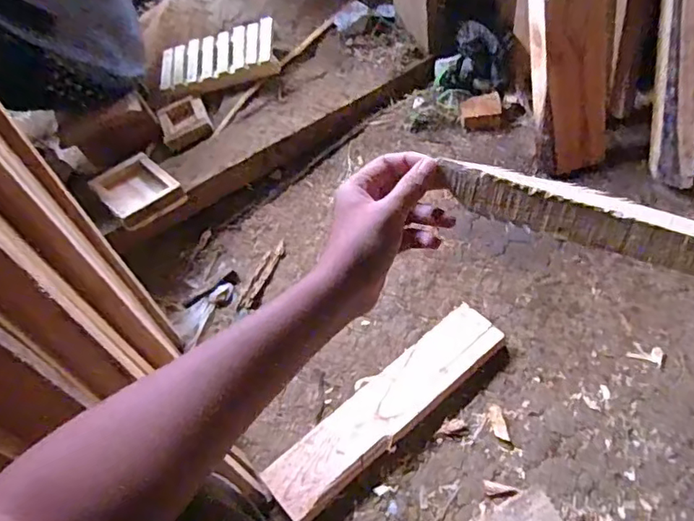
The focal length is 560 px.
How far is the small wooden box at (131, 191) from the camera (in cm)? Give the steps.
Endpoints: (108, 210), (170, 174)
True size ≈ 13.9 cm
Size in pixels = sqrt((170 - 108)^2 + (210 - 174)^2) = 72 px
Depth = focal length * true size / size in pixels = 560 * 13.9 / 72 = 108.1 cm
